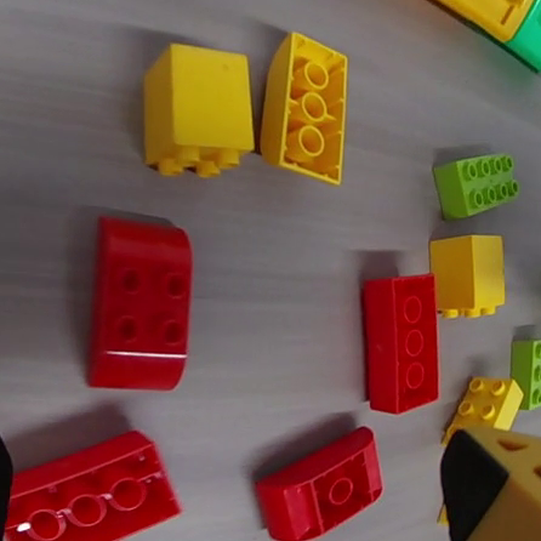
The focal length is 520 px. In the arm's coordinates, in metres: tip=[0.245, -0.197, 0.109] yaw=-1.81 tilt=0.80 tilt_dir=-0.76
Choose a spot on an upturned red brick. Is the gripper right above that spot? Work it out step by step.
Upturned red brick: at (91, 499)
Where the gripper would land: (88, 406)
Error right in the image ≈ -0.005 m
Error up in the image ≈ -0.032 m
Image right, in the arm's axes = (cos(yaw), sin(yaw)) = (cos(-1.81), sin(-1.81)) = (-0.237, -0.972)
Image up, in the arm's axes = (-sin(yaw), cos(yaw)) = (0.972, -0.237)
Move = error right * image right + error up * image up = -0.005 * (-0.237, -0.972) + (-0.032) * (0.972, -0.237) = (-0.030, 0.012) m
Target = tip + move = (0.245, -0.197) + (-0.030, 0.012) = (0.215, -0.185) m
Length of the move = sqrt((-0.030)^2 + 0.012^2) = 0.032 m
Lined up (within 0.02 m)? 0.032 >= 0.02, so no
